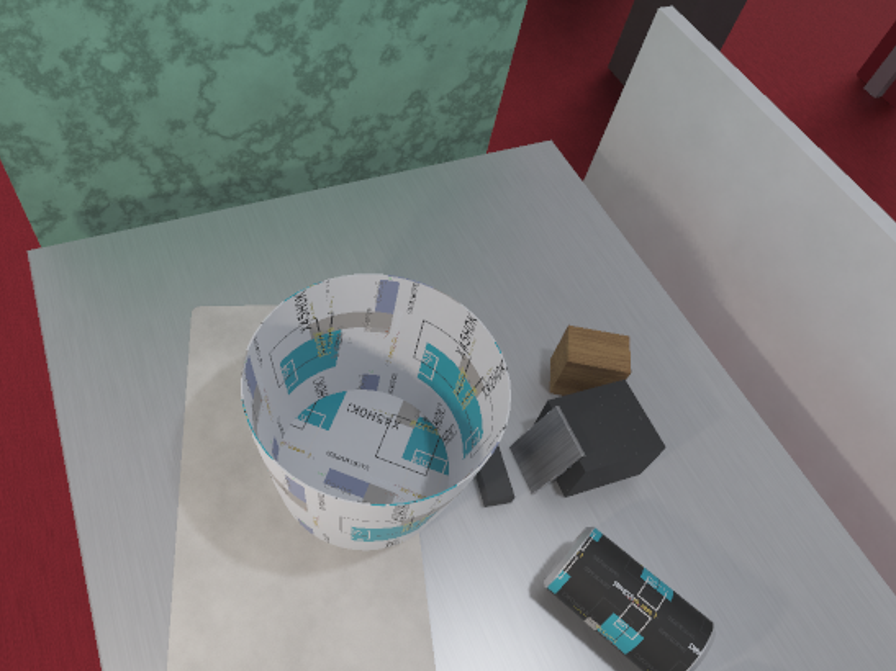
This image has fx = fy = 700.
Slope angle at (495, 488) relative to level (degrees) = 1
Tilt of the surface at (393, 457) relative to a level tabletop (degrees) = 0
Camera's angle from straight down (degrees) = 37
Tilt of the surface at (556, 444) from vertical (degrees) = 24
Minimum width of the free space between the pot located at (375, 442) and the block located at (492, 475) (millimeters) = 19
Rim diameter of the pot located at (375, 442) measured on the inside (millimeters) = 200
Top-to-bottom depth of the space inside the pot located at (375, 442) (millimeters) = 153
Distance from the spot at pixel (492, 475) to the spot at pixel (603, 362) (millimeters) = 154
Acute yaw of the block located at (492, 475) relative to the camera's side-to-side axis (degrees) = 75
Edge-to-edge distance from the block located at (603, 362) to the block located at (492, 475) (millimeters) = 89
